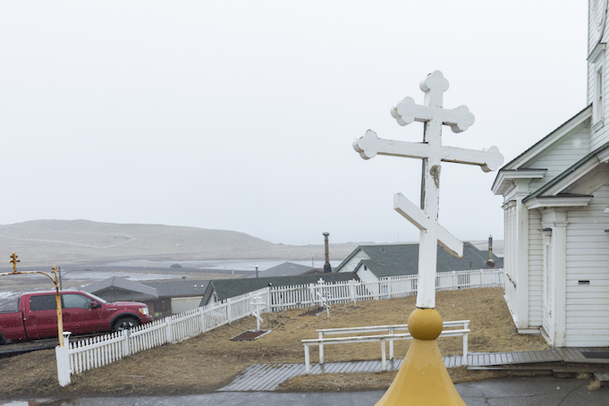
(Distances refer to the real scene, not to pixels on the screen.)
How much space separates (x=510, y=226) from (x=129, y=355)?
12667 mm

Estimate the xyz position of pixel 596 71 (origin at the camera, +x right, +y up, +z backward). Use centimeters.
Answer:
(752, 338, -1557)

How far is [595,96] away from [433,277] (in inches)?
551

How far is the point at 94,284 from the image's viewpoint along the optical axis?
46.5 meters

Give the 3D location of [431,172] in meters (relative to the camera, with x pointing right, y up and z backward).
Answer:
(0.81, 0.19, -3.94)

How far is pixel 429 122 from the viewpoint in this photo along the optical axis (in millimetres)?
3939

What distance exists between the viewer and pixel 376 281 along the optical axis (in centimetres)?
2833

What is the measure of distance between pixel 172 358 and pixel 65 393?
3377 millimetres

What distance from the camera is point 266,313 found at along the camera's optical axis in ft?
77.4

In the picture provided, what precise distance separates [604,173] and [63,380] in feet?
38.9

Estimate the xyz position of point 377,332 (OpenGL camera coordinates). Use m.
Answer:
(1.83, -3.20, -15.14)

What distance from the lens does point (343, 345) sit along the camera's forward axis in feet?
53.2

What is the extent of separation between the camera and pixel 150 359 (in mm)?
15287

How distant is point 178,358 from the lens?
15488 millimetres

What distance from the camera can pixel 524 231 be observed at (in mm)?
16350

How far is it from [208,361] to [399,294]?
1596 cm

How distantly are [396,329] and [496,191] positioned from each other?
1086cm

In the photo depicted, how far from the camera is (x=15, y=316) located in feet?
62.3
